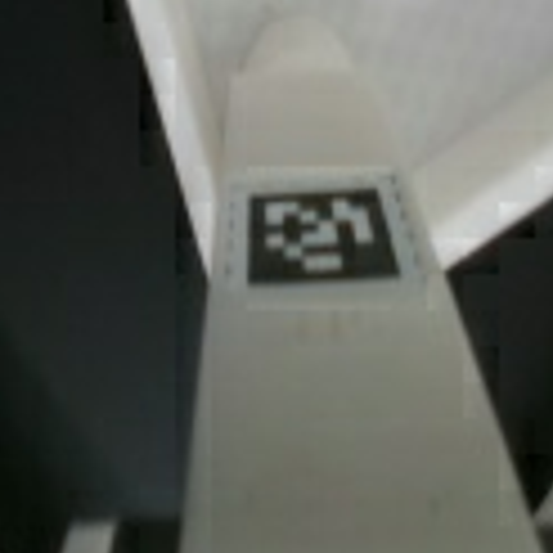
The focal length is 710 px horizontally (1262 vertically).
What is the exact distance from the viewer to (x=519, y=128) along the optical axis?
0.18 metres

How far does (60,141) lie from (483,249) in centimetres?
11.6

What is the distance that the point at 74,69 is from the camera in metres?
0.18

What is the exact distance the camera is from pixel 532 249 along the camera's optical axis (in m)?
0.20

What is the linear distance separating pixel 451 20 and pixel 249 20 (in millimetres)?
52

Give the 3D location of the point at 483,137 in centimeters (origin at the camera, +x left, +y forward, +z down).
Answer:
(-5.4, 18.3, -2.0)

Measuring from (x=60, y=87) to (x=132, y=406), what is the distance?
0.06 meters

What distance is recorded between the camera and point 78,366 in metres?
0.20

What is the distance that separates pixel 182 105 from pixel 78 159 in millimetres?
38

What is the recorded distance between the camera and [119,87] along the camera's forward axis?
0.609 ft

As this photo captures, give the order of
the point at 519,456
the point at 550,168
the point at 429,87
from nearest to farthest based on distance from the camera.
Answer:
the point at 550,168 → the point at 429,87 → the point at 519,456

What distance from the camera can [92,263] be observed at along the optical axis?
19.6cm

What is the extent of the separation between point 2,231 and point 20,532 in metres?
0.05

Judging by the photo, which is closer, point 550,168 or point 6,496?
point 550,168

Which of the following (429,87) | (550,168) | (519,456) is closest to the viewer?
(550,168)

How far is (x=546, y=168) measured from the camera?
0.534 ft

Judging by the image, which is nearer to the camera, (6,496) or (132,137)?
(132,137)

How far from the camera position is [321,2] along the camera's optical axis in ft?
0.59

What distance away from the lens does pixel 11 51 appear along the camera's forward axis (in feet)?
0.60

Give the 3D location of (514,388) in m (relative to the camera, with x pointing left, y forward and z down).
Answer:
(-0.068, 0.204, 0.018)

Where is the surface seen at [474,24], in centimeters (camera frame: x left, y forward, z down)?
(-5.1, 18.1, -3.7)
